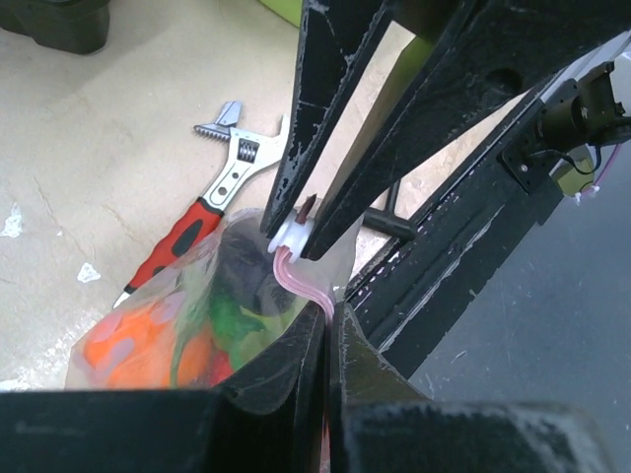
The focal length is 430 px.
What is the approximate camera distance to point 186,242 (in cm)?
40.5

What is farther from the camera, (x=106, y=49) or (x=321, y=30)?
(x=106, y=49)

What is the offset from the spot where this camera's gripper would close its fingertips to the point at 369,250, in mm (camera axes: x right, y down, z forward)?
(55, -9, 329)

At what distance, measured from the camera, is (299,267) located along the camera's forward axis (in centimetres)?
13.9

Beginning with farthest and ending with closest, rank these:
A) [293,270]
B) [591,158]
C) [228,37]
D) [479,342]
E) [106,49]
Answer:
[591,158] > [479,342] > [228,37] > [106,49] > [293,270]

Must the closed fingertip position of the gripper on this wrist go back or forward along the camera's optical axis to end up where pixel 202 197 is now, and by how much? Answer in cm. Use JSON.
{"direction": "forward", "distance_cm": 26.9}

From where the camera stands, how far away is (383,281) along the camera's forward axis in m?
0.47

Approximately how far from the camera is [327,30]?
87 millimetres

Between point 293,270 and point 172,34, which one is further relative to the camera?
point 172,34

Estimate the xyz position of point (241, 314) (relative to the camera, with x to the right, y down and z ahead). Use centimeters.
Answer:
(-3.6, 3.9, 21.3)

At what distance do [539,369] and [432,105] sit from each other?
0.54m

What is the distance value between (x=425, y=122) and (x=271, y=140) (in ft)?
1.19

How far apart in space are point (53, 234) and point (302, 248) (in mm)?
337

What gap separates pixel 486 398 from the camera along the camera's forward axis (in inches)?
19.37

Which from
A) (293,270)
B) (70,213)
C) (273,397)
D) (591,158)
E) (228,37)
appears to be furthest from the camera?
(591,158)

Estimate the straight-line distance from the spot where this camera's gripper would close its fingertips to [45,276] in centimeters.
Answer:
33.1

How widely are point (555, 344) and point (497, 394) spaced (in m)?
0.11

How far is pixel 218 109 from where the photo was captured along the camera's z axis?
1.452 feet

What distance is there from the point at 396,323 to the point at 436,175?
0.616 ft

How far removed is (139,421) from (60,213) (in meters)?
0.42

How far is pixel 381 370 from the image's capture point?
0.09 meters

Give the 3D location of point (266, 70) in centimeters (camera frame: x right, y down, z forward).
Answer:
(-5.2, -17.9, 46.4)

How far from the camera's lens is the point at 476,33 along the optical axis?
7.2 centimetres

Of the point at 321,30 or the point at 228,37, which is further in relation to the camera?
the point at 228,37

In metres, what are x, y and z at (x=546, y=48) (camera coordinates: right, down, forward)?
(0.041, -0.033, 0.072)

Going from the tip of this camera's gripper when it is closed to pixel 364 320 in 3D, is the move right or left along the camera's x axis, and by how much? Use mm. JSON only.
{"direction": "right", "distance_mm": 48}

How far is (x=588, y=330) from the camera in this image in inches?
21.77
